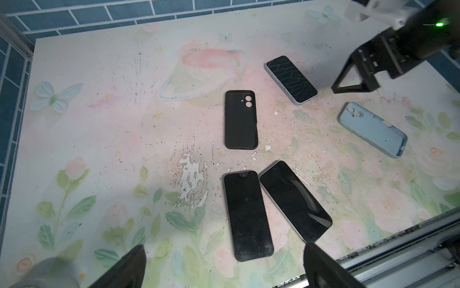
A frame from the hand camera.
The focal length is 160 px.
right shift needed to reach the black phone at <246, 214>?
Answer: Yes.
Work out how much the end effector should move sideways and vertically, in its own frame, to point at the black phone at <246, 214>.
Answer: The gripper should go 0.045 m to the right and 0.137 m down.
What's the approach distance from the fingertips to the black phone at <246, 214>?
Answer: About 0.164 m, forward only.
